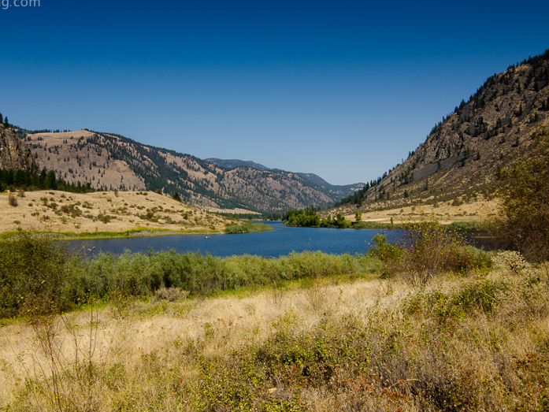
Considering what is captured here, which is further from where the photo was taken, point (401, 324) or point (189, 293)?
point (189, 293)

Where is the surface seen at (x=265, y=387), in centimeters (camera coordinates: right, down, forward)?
(-16, 271, 444)

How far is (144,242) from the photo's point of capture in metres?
59.3

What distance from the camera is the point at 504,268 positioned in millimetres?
11215

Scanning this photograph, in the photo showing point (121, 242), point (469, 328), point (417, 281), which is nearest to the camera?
point (469, 328)

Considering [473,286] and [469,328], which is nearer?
[469,328]

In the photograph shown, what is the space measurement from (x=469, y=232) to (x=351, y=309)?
7402 cm

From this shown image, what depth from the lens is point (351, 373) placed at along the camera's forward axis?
4706mm

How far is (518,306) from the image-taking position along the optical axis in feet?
24.3

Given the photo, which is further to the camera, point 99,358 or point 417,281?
point 417,281

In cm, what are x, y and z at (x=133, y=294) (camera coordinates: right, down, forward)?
(-931, 585, 1903)

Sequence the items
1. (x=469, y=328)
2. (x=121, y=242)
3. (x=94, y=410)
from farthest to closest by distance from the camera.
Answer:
(x=121, y=242), (x=469, y=328), (x=94, y=410)

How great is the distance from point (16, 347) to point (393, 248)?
55.0ft

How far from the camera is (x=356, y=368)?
489 cm

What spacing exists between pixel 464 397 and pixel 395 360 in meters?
0.90

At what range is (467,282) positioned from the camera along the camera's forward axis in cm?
1003

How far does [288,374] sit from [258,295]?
39.5ft

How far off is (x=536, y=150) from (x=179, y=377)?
1514 centimetres

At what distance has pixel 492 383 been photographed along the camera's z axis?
13.6 ft

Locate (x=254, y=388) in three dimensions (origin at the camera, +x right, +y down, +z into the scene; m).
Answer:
(-0.31, 2.63, 4.27)

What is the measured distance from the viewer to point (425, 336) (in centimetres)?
595

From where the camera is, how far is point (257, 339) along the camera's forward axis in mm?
6733

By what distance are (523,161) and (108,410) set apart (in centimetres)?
1500
